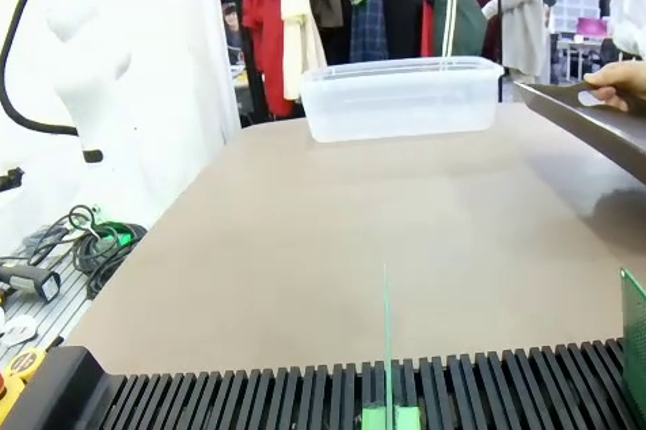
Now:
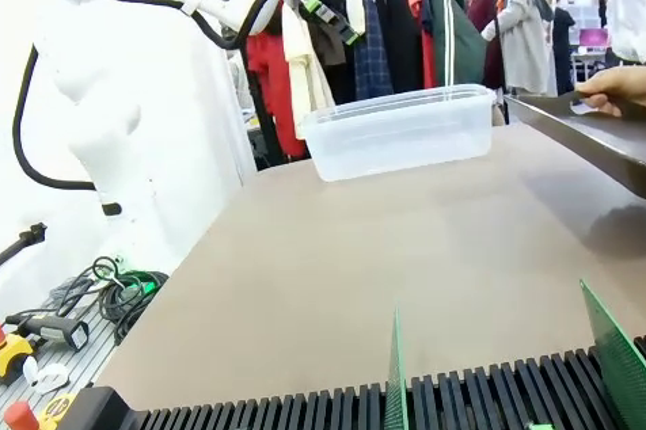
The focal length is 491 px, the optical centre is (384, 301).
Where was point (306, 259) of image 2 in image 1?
[298, 220]
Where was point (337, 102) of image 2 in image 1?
[330, 64]
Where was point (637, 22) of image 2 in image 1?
[641, 17]
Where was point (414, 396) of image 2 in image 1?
[423, 378]
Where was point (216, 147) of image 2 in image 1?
[202, 101]
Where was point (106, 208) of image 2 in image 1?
[87, 154]
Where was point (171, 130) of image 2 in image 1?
[158, 81]
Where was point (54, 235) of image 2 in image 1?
[32, 181]
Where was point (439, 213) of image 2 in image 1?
[439, 184]
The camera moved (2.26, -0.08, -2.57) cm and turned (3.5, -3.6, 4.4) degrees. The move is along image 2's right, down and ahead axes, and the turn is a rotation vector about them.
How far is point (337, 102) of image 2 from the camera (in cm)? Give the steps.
Match in image 1: (330, 64)
Lens distortion: too large to triangulate
Estimated depth ≈ 190.1 cm
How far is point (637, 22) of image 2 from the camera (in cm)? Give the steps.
Match in image 1: (641, 17)
Lens distortion: too large to triangulate
Estimated depth ≈ 176.5 cm
